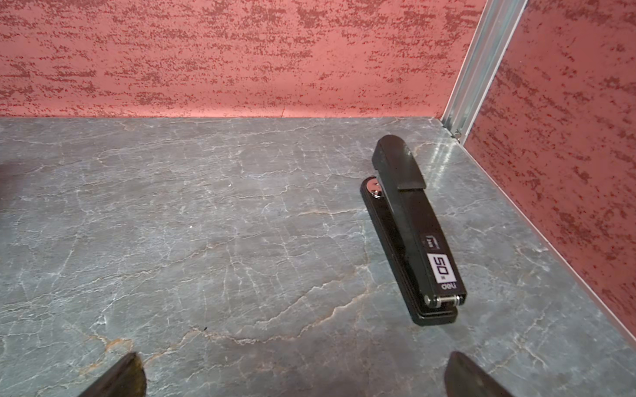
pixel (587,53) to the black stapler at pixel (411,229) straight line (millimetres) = 270
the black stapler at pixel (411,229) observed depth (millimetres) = 222
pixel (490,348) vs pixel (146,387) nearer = pixel (146,387)
